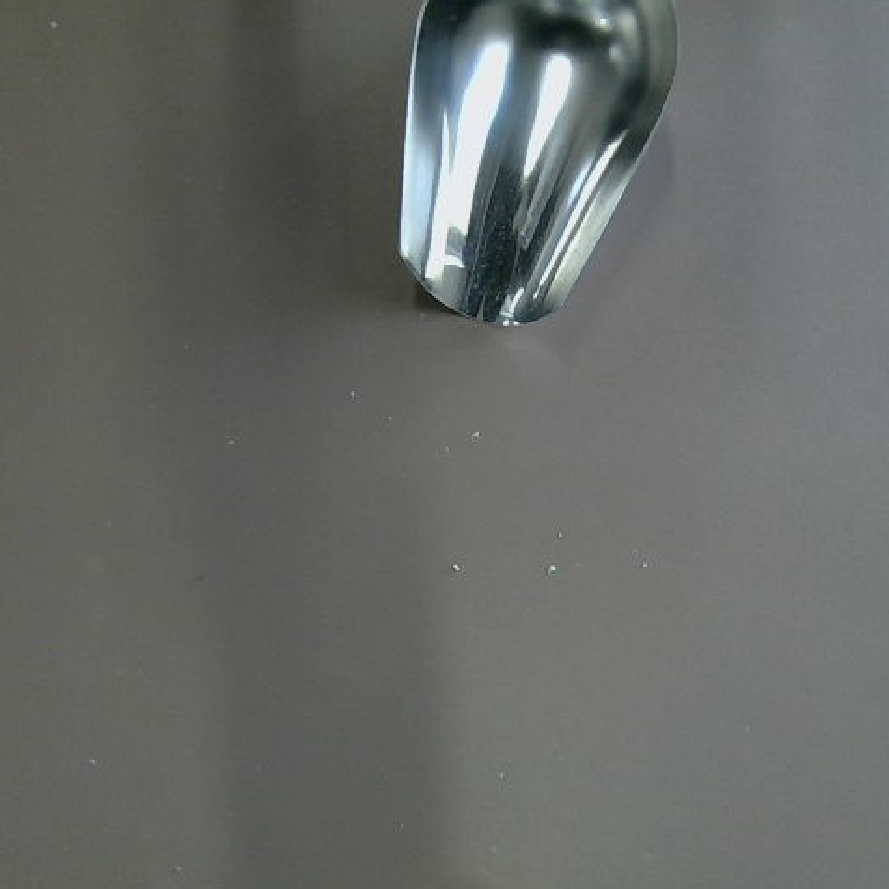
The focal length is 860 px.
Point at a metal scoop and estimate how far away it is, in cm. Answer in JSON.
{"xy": [537, 94], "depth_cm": 33.5}
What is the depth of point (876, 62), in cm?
35.4
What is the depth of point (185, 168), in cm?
36.1
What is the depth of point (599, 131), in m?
0.333
